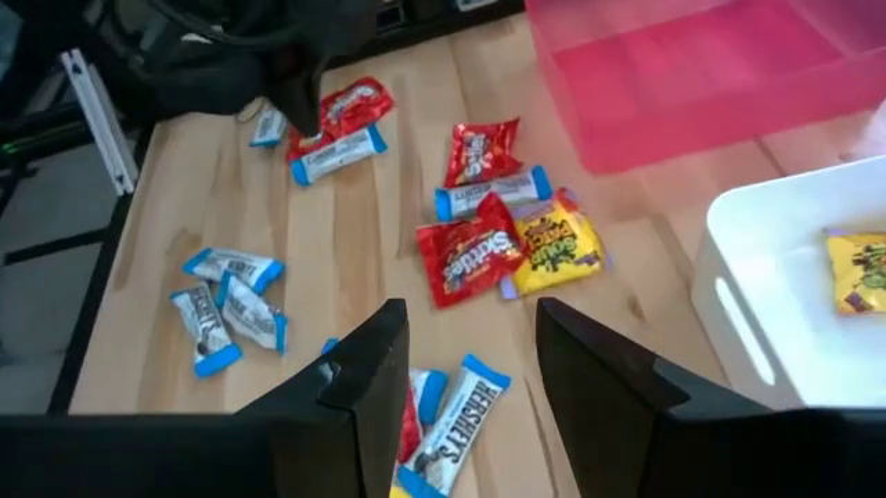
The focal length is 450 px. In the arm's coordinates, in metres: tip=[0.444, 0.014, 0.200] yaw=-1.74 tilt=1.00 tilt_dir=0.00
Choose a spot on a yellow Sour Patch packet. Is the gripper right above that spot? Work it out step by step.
Yellow Sour Patch packet: pixel (856, 249)
Spot straight below the gripper: (541, 467)
Error right in the picture ≈ 0.199 m
Error up in the picture ≈ 0.105 m
Picture right, in the arm's axes = (cos(yaw), sin(yaw)) = (cos(-1.74), sin(-1.74)) = (-0.168, -0.986)
Picture up, in the arm's axes = (-sin(yaw), cos(yaw)) = (0.986, -0.168)
Move = error right × picture right + error up × picture up = 0.199 × (-0.168, -0.986) + 0.105 × (0.986, -0.168) = (0.070, -0.214) m
Goal = tip + move = (0.444, 0.014) + (0.070, -0.214) = (0.514, -0.200) m
Distance to move = √(0.070² + (-0.214)²) = 0.225 m
Lined up (within 0.02 m)? 0.225 ≥ 0.02, so no
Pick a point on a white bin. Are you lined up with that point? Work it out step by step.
White bin: pixel (800, 353)
Spot straight below the gripper: (541, 467)
Error right in the picture ≈ 0.158 m
Error up in the picture ≈ 0.054 m
Picture right, in the arm's axes = (cos(yaw), sin(yaw)) = (cos(-1.74), sin(-1.74)) = (-0.168, -0.986)
Picture up, in the arm's axes = (-sin(yaw), cos(yaw)) = (0.986, -0.168)
Move = error right × picture right + error up × picture up = 0.158 × (-0.168, -0.986) + 0.054 × (0.986, -0.168) = (0.027, -0.165) m
Goal = tip + move = (0.444, 0.014) + (0.027, -0.165) = (0.471, -0.151) m
Distance to move = √(0.027² + (-0.165)²) = 0.167 m
Lined up (within 0.02 m)? 0.167 ≥ 0.02, so no
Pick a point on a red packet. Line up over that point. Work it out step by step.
Red packet: pixel (481, 161)
Spot straight below the gripper: (541, 467)
Error right in the picture ≈ -0.021 m
Error up in the picture ≈ 0.233 m
Picture right, in the arm's axes = (cos(yaw), sin(yaw)) = (cos(-1.74), sin(-1.74)) = (-0.168, -0.986)
Picture up, in the arm's axes = (-sin(yaw), cos(yaw)) = (0.986, -0.168)
Move = error right × picture right + error up × picture up = -0.021 × (-0.168, -0.986) + 0.233 × (0.986, -0.168) = (0.233, -0.018) m
Goal = tip + move = (0.444, 0.014) + (0.233, -0.018) = (0.677, -0.004) m
Distance to move = √(0.233² + (-0.018)²) = 0.234 m
Lined up before the move (within 0.02 m)? 0.234 ≥ 0.02, so no
